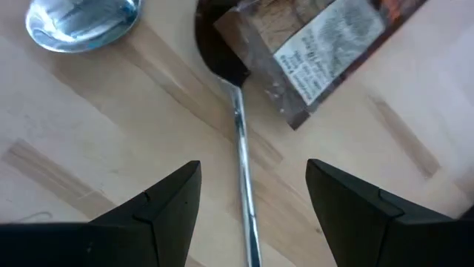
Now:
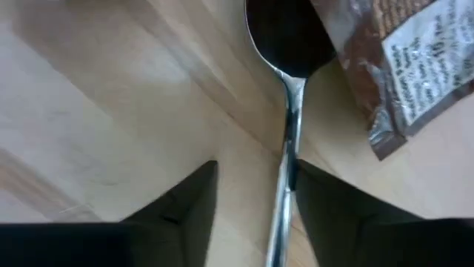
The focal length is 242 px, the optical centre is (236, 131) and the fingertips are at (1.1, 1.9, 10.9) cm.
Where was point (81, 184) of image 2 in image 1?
[96, 174]
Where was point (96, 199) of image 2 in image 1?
[106, 186]
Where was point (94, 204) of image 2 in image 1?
[104, 189]
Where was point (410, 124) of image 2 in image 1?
[309, 104]
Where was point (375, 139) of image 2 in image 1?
[290, 117]
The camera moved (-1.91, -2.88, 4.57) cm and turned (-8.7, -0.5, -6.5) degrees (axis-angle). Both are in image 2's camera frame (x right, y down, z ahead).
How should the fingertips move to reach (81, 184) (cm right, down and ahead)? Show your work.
Same point in image 1: (96, 174)
Lens distortion: small
Without the rotation = (96, 174) rotated by (8.7, 0.5, 6.5) degrees = (98, 121)
Disparity in y = 121 - 184 = -63 px
Pixels from centre = 121 - 131 = -10 px
Depth = (focal length * move down - pixels from centre * move ahead) / disparity = (242 * (-2.88) - (-10) * 4.57) / (-63) = (-696.96 - (-45.7)) / (-63) = -651.26 / (-63) = 10.3 cm
Right of the camera = (x - centre x) * depth / focal length = (81 - 236) * 10.3 / 242 = -6.6 cm
Down from the camera = (y - centre y) * depth / focal length = (184 - 131) * 10.3 / 242 = 2.3 cm
Offset = (right, down, depth) - fingertips = (-6.6, 2.3, 10.3) - (1.1, 1.9, 10.9) = (-7.7, 0.4, -0.6) cm
Would the fingertips close on that exact spot? no
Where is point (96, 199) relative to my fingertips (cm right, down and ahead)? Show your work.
Same point in image 1: (106, 186)
Lens distortion: small
Without the rotation = (106, 186) rotated by (8.7, 0.5, 6.5) degrees = (108, 134)
Disparity in y = 134 - 199 = -65 px
Pixels from centre = 134 - 131 = 3 px
Depth = (focal length * move down - pixels from centre * move ahead) / disparity = (242 * (-2.88) - 3 * 4.57) / (-65) = (-696.96 - 13.71) / (-65) = -710.67 / (-65) = 10.9 cm
Right of the camera = (x - centre x) * depth / focal length = (96 - 236) * 10.9 / 242 = -6.3 cm
Down from the camera = (y - centre y) * depth / focal length = (199 - 131) * 10.9 / 242 = 3.1 cm
Offset = (right, down, depth) - fingertips = (-6.3, 3.1, 10.9) - (1.1, 1.9, 10.9) = (-7.4, 1.2, 0.0) cm
Would the fingertips close on that exact spot? no
